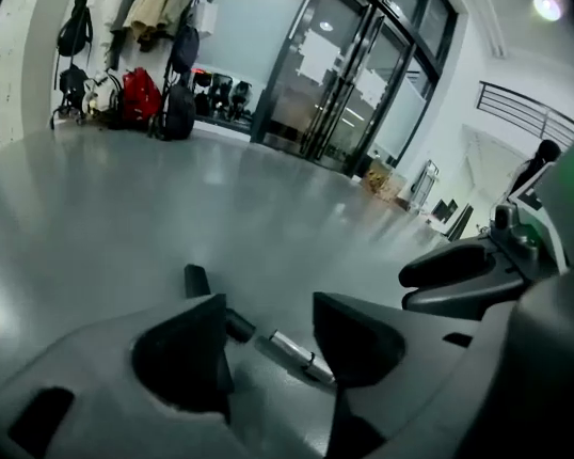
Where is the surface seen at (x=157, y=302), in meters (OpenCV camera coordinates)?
(-0.260, 0.158, 0.258)

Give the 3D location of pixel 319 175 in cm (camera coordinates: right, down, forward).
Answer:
(37.2, -59.9, 173.8)

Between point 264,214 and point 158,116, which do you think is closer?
point 264,214

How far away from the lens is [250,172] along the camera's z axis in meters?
0.97

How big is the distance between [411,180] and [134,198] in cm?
388.8

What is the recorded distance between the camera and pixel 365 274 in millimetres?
644

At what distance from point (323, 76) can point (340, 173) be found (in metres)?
1.47

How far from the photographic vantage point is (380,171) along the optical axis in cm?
228.6

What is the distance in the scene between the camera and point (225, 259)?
41.9cm

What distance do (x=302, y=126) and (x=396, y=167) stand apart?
212.1 cm

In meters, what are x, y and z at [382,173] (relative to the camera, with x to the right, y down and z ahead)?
(1.505, -0.842, 2.260)

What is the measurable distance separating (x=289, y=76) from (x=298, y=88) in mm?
172

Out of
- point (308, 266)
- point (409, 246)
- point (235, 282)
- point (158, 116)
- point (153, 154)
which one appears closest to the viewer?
point (235, 282)

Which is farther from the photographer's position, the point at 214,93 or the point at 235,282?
the point at 214,93

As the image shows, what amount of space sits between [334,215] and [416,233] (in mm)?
1494

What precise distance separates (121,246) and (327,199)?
1179mm

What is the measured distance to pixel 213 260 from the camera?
400mm

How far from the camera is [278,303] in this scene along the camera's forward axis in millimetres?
391

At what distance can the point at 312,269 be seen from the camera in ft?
1.77

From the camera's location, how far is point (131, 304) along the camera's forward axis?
0.22 metres

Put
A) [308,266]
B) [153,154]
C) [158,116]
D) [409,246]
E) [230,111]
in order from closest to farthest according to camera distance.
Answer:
[308,266] → [153,154] → [158,116] → [409,246] → [230,111]

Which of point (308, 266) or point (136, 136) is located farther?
point (136, 136)

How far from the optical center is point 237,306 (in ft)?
1.11
